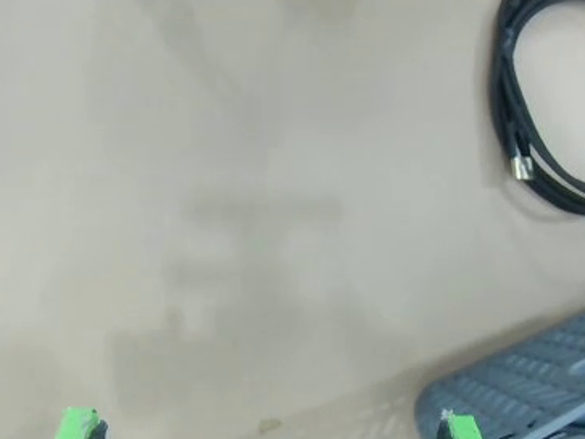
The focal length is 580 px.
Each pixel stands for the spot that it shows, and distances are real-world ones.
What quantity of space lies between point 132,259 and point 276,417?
11.5 cm

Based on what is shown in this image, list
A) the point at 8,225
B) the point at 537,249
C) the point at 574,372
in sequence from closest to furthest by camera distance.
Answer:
the point at 574,372
the point at 8,225
the point at 537,249

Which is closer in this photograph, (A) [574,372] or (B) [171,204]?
(A) [574,372]

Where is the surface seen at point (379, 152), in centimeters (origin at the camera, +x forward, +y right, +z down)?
(32.0, 4.8, -3.7)

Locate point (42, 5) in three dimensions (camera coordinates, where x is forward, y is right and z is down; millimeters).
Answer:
(303, -144, -125)

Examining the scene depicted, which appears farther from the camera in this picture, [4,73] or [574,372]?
[4,73]

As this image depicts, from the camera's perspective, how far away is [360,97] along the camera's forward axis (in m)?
0.320

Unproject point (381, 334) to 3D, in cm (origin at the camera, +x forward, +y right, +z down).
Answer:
(31.4, 4.9, 6.3)

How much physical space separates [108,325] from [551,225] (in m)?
0.262

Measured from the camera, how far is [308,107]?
31.6cm

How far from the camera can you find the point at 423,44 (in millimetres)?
326

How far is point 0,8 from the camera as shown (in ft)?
0.985

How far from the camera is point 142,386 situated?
0.299 metres

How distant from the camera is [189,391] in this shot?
0.988 ft

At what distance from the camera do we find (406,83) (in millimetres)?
324

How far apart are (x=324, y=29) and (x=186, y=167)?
4.29 inches

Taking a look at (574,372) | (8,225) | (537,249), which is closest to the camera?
(574,372)

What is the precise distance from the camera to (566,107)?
0.335m

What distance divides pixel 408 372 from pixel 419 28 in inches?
7.80

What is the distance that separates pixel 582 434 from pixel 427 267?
0.488 ft

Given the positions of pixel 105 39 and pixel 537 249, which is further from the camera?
pixel 537 249

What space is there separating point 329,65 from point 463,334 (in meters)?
0.170

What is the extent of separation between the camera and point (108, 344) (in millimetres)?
298
